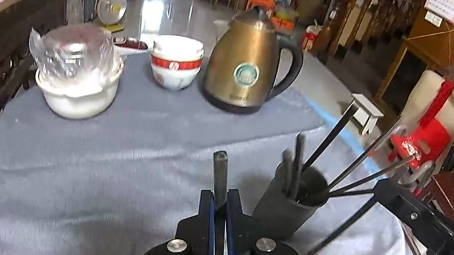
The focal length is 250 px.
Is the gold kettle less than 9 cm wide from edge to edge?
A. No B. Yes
A
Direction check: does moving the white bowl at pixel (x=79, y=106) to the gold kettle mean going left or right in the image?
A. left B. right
B
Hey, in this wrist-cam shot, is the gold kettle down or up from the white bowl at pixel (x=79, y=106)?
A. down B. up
B
